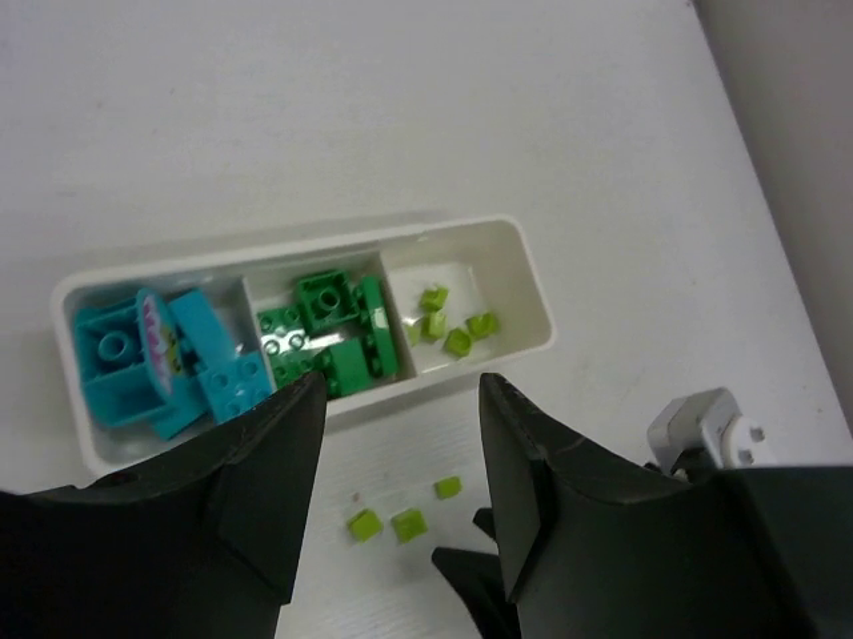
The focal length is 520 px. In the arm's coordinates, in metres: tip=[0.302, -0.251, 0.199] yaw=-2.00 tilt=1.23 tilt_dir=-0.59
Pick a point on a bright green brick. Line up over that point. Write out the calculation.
Bright green brick: at (409, 525)
Going straight down, the gripper lands at: (289, 440)
Offset right in the image ≈ 0.078 m
Offset up in the image ≈ -0.051 m
Image right, in the arm's axes = (cos(yaw), sin(yaw)) = (cos(-2.00), sin(-2.00)) = (-0.416, -0.909)
Image up, in the arm's axes = (-sin(yaw), cos(yaw)) = (0.909, -0.416)
Move = offset right × image right + offset up × image up = 0.078 × (-0.416, -0.909) + (-0.051) × (0.909, -0.416) = (-0.079, -0.050) m
Goal = tip + move = (0.302, -0.251) + (-0.079, -0.050) = (0.223, -0.301) m
Length of the move = √((-0.079)² + (-0.050)²) = 0.093 m
Lined up already (within 0.02 m)? 0.093 ≥ 0.02, so no
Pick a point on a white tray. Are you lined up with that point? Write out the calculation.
White tray: at (477, 258)
Going straight down, the gripper lands at: (289, 440)
Offset right in the image ≈ 0.129 m
Offset up in the image ≈ 0.141 m
Image right, in the arm's axes = (cos(yaw), sin(yaw)) = (cos(-2.00), sin(-2.00)) = (-0.416, -0.909)
Image up, in the arm's axes = (-sin(yaw), cos(yaw)) = (0.909, -0.416)
Move = offset right × image right + offset up × image up = 0.129 × (-0.416, -0.909) + 0.141 × (0.909, -0.416) = (0.075, -0.176) m
Goal = tip + move = (0.302, -0.251) + (0.075, -0.176) = (0.377, -0.427) m
Length of the move = √(0.075² + (-0.176)²) = 0.191 m
Lined up (within 0.02 m)? 0.191 ≥ 0.02, so no
